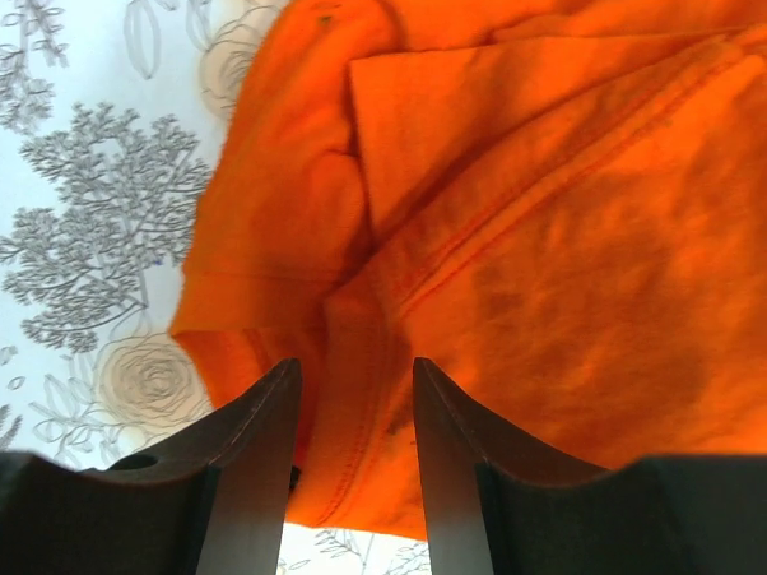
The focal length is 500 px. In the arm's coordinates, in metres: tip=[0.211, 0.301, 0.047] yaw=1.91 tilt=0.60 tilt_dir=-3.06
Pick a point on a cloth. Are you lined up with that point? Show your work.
Cloth: pixel (507, 190)
Where the gripper would land if lowered straight down: (352, 362)
Offset right in the picture ~ 0.045 m
Offset up in the picture ~ 0.051 m
Picture right, in the arm's axes = (cos(yaw), sin(yaw)) = (cos(1.91), sin(1.91)) = (-0.333, 0.943)
Picture up, in the arm's axes = (-sin(yaw), cos(yaw)) = (-0.943, -0.333)
Move = offset right * picture right + offset up * picture up = 0.045 * (-0.333, 0.943) + 0.051 * (-0.943, -0.333) = (-0.063, 0.025) m
Goal = tip + move = (0.211, 0.301) + (-0.063, 0.025) = (0.148, 0.326) m
Length of the move = sqrt((-0.063)**2 + 0.025**2) = 0.068 m
Lined up (within 0.02 m)? 0.068 >= 0.02, so no
